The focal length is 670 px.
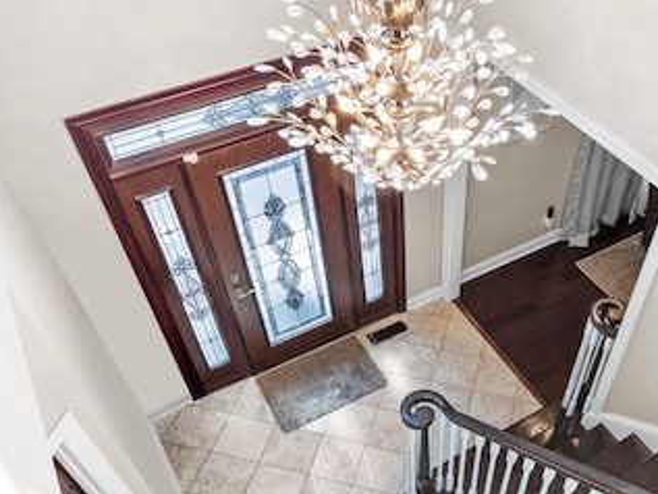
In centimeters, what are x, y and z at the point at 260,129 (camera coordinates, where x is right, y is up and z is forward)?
(-37, 65, 402)

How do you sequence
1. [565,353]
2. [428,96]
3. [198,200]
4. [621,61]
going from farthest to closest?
[565,353] > [198,200] > [621,61] > [428,96]

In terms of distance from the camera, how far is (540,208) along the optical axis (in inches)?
217

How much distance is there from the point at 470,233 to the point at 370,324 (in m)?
1.07

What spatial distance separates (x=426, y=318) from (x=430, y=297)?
191 millimetres

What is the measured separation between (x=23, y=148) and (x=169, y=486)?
2.06m

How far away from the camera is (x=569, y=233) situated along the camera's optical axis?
5.79 meters

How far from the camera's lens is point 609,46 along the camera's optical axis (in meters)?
3.10

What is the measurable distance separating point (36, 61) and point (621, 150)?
2716 mm

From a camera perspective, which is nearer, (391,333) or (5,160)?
(5,160)

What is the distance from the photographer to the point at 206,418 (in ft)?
15.8

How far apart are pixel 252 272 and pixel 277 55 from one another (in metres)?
1.51

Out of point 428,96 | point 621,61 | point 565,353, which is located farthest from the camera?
point 565,353

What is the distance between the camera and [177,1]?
3391 millimetres

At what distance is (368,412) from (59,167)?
8.11 ft

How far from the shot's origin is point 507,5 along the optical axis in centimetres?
369

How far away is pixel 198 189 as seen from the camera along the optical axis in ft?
13.3

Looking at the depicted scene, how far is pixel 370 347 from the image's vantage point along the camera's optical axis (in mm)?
5143

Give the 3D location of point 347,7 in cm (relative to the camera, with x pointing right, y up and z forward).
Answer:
(12, 126, 377)

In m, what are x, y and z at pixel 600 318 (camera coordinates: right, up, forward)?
(1.51, -0.39, 3.56)

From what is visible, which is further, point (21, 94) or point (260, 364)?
point (260, 364)

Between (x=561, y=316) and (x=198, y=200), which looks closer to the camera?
(x=198, y=200)

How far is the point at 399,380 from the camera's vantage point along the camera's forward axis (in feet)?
16.0
